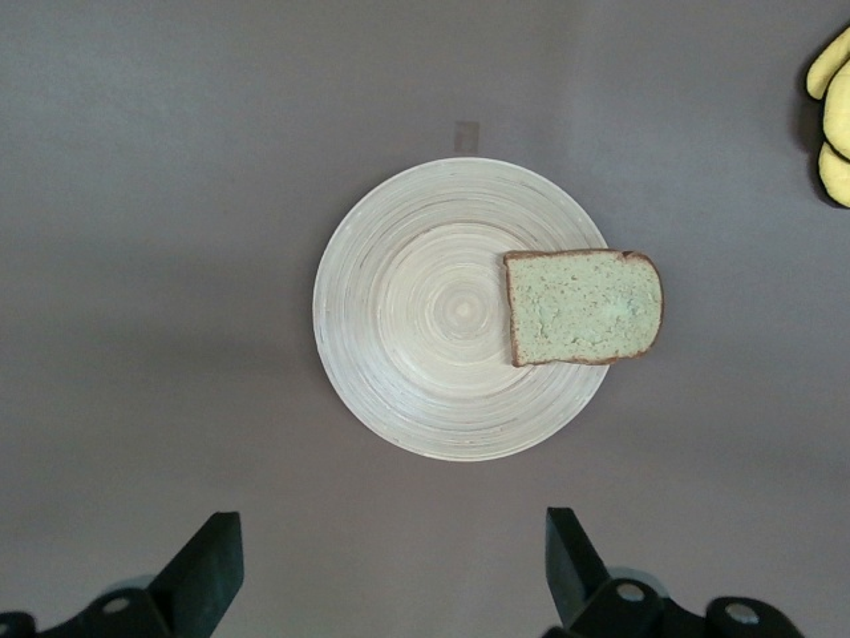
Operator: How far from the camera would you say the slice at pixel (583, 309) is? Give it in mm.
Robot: Around 481 mm
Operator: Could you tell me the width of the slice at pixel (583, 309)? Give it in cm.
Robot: Around 13.6 cm
